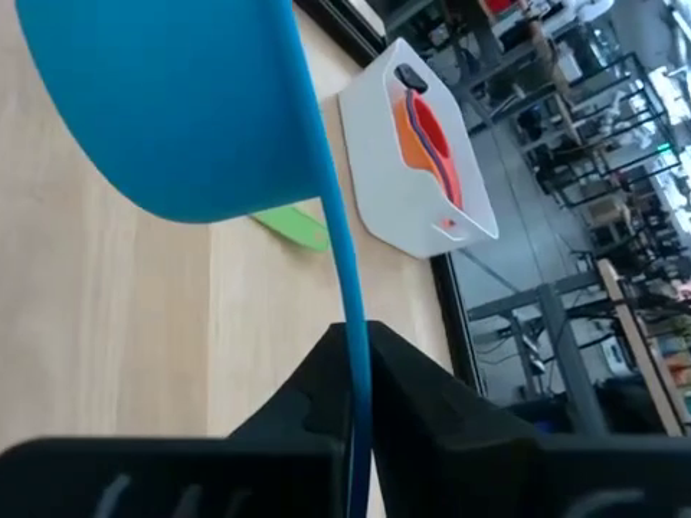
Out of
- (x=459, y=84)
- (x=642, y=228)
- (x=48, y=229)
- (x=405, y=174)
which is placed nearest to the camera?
(x=48, y=229)

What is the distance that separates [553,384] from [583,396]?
0.408m

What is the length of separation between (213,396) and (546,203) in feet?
18.119

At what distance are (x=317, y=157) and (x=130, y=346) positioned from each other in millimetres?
163

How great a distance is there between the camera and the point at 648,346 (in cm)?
229.2

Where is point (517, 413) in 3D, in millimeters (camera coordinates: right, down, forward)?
(830, 752, 2336)

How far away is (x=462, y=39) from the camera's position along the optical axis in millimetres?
3743

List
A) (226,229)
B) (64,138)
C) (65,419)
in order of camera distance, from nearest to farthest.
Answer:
(65,419) → (64,138) → (226,229)

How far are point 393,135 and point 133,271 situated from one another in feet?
0.875

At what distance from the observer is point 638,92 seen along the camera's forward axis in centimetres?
469.0

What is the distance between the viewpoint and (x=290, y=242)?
325 mm

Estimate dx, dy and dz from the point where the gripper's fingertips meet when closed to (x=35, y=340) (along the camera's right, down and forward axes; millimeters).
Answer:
(-120, 12, 59)

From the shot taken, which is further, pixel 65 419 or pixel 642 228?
pixel 642 228

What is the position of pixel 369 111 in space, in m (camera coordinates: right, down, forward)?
(0.021, -0.138, 0.441)

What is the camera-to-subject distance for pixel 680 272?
4684mm

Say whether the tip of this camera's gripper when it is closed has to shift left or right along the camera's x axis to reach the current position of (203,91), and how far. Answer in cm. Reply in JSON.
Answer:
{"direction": "left", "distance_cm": 2.5}

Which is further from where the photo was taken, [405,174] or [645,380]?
[645,380]

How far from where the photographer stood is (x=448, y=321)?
48.8 cm

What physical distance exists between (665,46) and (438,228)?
5.444 m

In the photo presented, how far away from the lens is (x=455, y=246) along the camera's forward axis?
1.527 ft

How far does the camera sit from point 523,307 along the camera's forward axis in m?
2.743

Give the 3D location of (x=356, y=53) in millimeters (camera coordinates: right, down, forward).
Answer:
(12, -240, 550)

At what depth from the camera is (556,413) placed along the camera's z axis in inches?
88.53

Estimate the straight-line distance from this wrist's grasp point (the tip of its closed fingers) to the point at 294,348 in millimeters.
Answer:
186

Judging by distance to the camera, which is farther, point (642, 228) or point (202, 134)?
point (642, 228)

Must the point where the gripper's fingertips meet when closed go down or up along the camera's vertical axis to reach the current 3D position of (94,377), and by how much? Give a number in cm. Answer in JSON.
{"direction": "down", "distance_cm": 2.9}

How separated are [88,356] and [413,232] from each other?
303 mm
